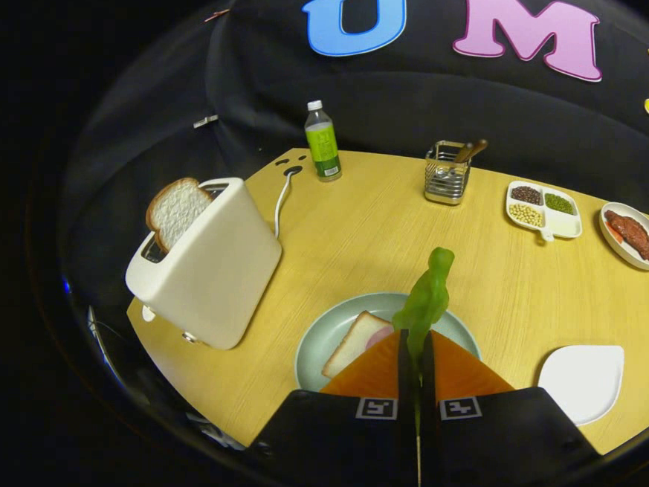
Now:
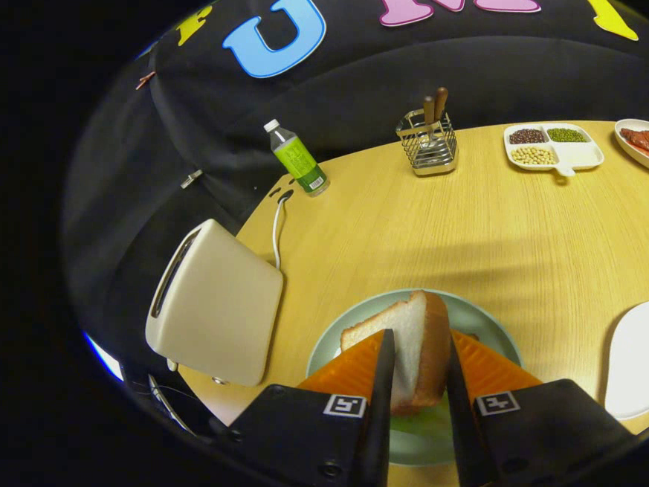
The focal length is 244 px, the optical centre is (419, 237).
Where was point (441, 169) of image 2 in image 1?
[448, 200]
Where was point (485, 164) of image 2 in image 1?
[485, 208]
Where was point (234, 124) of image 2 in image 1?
[271, 85]
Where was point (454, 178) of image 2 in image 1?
[456, 212]
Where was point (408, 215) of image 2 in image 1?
[410, 232]
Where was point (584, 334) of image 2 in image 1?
[524, 357]
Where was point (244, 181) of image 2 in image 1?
[251, 139]
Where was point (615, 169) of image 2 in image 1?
[586, 243]
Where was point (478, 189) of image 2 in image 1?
[473, 228]
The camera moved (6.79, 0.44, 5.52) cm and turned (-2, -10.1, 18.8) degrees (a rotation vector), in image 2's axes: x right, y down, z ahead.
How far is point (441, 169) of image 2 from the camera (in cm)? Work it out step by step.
In image 1: (448, 200)
Lens distortion: too large to triangulate
Estimated depth ≈ 39.1 cm
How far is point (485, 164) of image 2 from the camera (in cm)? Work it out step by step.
In image 1: (485, 208)
Lens distortion: too large to triangulate
Estimated depth ≈ 38.8 cm
